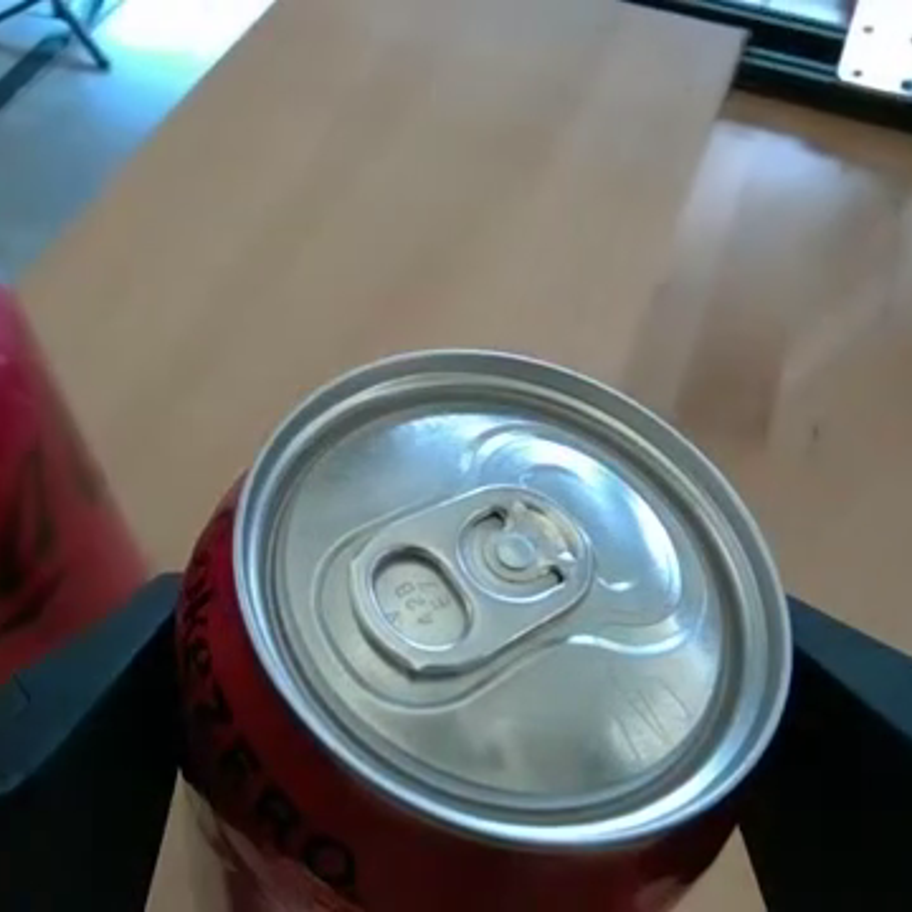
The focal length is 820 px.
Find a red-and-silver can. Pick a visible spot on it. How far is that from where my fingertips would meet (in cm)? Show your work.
Where the fingertips would meet: at (417, 608), depth ≈ 11.0 cm
Red-and-silver can: at (482, 621), depth ≈ 7.7 cm
Ahead = object depth - fingertip depth = 7.7 - 11.0 = -3.3 cm
Right of the fingertips ≈ 0.3 cm
Down from the fingertips ≈ -0.4 cm
Total distance = sqrt(ahead^2 + right^2 + down^2) = sqrt((-3.3)^2 + 0.3^2 + (-0.4)^2) = 3.3 cm
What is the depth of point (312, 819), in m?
0.07
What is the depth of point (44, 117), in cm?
185.3
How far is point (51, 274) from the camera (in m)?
0.28
